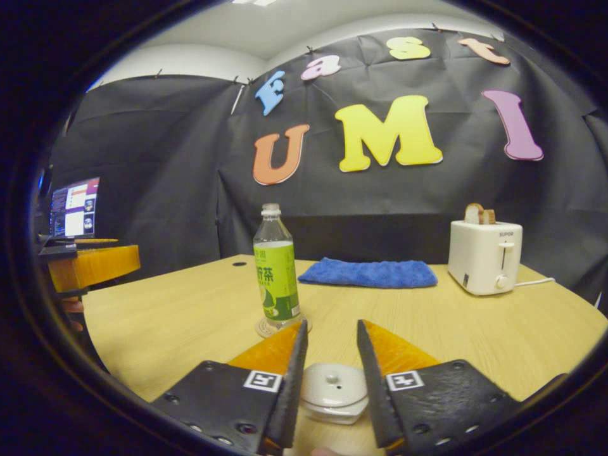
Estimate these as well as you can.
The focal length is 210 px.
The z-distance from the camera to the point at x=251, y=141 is 96.4 cm.
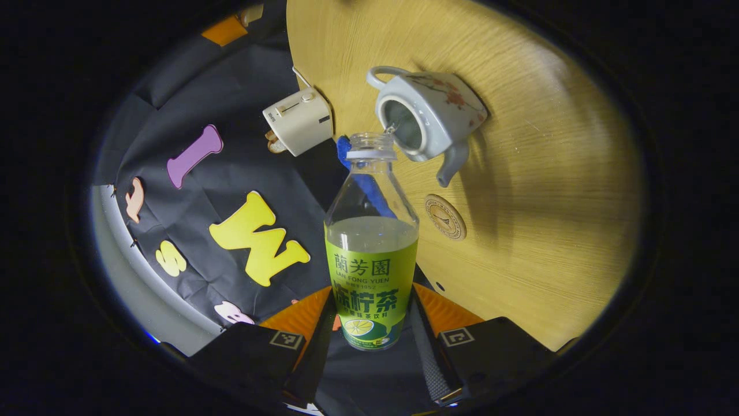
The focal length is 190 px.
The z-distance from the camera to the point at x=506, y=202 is 15.6 cm.
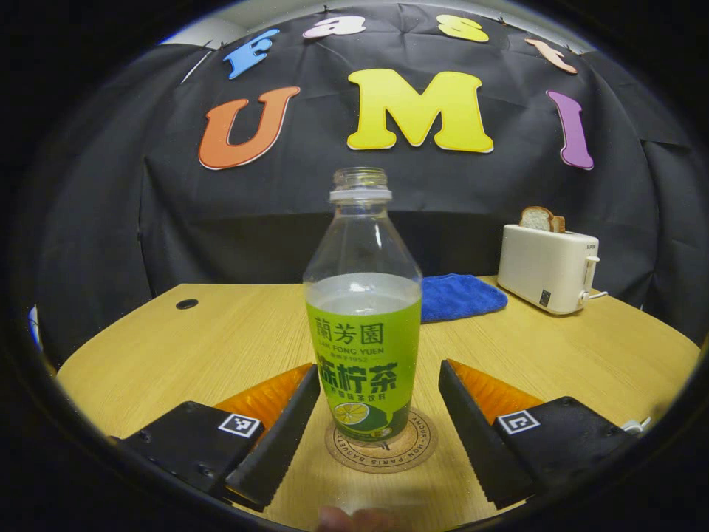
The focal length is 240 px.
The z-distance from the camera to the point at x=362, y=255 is 10.3 cm.
